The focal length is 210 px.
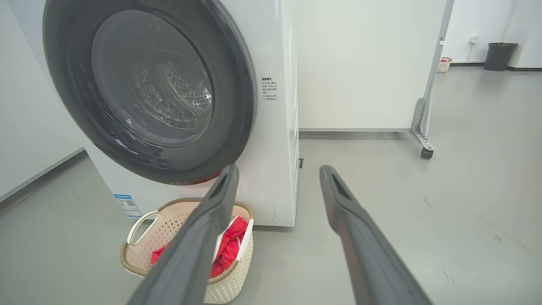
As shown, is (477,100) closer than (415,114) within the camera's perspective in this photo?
No

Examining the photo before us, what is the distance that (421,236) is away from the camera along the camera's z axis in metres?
0.582

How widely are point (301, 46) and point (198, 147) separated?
68.2 centimetres

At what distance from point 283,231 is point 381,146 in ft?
2.250

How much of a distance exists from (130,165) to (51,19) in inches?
13.18

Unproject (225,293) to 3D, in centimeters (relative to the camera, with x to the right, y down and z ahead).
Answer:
(-9.1, 29.5, 42.5)

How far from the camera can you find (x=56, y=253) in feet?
2.057

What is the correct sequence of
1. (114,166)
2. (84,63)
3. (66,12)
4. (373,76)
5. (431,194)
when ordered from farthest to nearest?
(373,76) → (431,194) → (114,166) → (84,63) → (66,12)

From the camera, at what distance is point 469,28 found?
230.7 centimetres

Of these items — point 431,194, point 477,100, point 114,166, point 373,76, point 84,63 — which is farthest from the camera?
point 477,100

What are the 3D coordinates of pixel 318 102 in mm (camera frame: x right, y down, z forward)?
(235, -235, 1024)

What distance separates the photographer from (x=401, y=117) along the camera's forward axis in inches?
39.22

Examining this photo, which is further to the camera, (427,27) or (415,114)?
(415,114)

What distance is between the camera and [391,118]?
3.307 feet

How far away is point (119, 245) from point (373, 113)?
1143mm

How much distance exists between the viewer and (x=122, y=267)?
0.569 m

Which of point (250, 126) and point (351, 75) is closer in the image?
point (250, 126)

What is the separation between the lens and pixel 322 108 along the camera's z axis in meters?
1.035

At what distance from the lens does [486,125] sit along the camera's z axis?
111.3 cm

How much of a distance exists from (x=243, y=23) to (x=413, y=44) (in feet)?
2.666

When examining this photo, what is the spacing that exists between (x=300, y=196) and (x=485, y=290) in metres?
0.522

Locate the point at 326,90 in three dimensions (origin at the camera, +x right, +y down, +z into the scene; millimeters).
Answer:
(264, -285, 983)

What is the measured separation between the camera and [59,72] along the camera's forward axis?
42.2 cm
